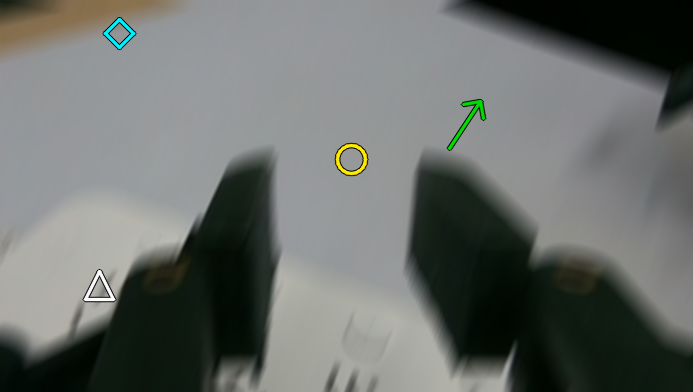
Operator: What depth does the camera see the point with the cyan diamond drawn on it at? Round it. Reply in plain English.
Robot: Around 37 centimeters.
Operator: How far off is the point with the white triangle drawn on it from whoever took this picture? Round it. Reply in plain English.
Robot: Its depth is about 16 centimeters.
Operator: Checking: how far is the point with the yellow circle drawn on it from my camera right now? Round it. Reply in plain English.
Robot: Depth: 29 centimeters.
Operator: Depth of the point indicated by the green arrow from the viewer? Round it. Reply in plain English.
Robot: Roughly 38 centimeters from the viewpoint.
